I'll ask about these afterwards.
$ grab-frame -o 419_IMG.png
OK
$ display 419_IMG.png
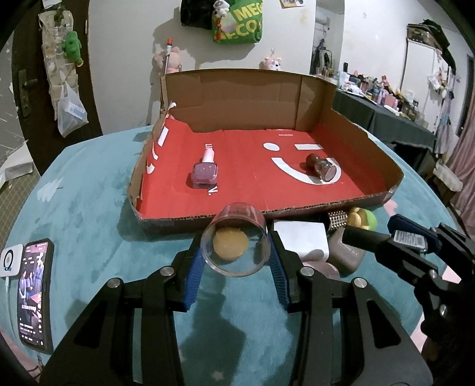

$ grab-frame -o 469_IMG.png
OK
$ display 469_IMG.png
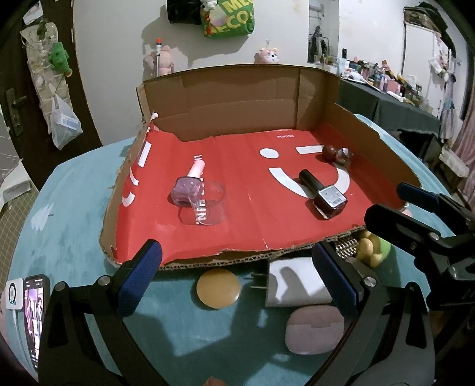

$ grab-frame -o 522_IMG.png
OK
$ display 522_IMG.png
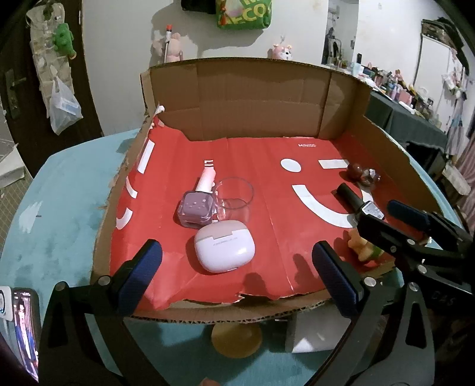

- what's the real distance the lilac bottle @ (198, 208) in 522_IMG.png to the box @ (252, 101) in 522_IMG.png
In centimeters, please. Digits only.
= 18.6
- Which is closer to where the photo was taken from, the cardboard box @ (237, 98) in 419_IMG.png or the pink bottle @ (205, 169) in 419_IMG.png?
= pink bottle
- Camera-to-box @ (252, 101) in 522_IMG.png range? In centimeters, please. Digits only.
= 26.0
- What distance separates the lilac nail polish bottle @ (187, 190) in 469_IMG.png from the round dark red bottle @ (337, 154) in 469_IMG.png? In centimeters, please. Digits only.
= 24.0
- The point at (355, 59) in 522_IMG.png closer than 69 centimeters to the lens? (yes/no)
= no
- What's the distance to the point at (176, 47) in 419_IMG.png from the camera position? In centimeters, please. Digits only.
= 91.5
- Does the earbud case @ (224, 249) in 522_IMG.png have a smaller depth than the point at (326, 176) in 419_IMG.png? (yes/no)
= yes
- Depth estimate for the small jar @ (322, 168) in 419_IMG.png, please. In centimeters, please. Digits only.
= 25.9
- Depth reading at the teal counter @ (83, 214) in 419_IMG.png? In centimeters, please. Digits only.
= 20.0
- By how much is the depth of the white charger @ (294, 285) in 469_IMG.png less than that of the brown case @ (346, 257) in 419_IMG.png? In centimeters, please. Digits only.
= 2.5
